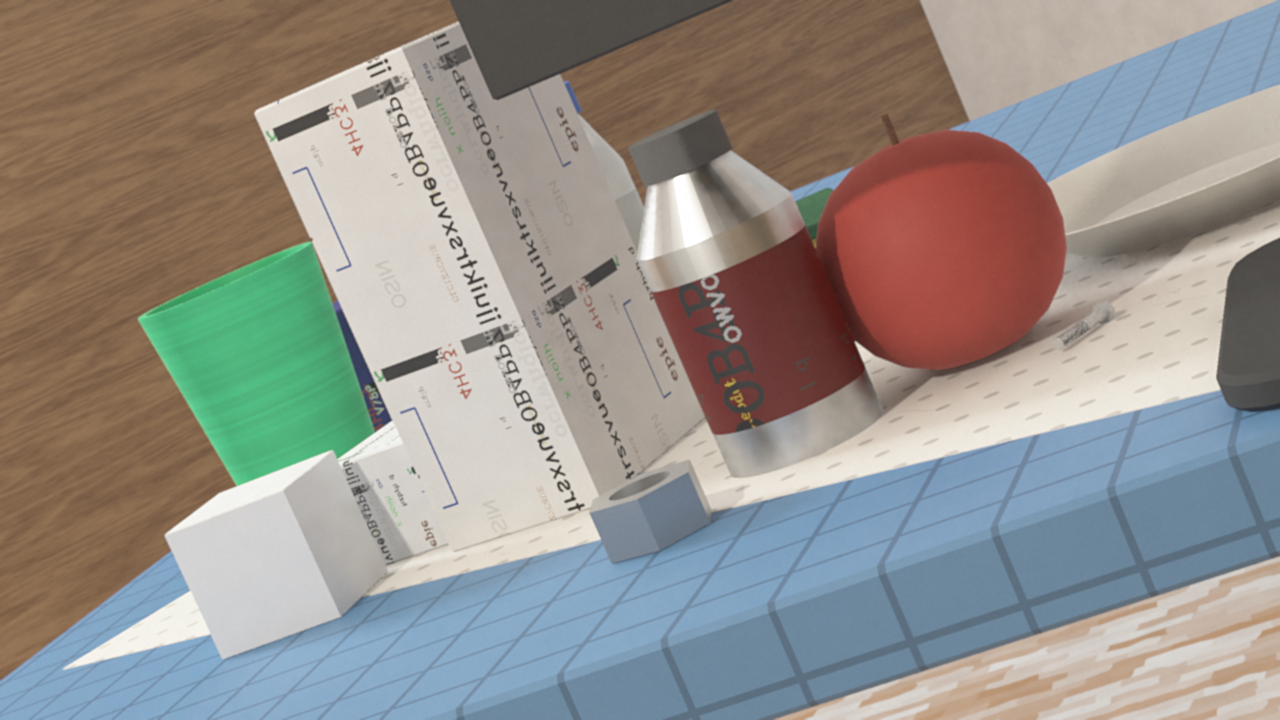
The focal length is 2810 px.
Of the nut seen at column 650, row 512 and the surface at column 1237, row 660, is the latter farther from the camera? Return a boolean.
true

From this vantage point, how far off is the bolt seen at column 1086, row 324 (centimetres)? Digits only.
86.5

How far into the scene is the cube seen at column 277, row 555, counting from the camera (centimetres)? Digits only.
93.4

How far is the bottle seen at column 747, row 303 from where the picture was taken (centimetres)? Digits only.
85.7

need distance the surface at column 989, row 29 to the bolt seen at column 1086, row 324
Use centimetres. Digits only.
441.0

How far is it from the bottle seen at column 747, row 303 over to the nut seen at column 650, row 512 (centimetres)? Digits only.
7.6

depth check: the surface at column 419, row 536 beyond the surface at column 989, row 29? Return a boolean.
false

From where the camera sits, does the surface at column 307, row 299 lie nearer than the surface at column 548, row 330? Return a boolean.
false

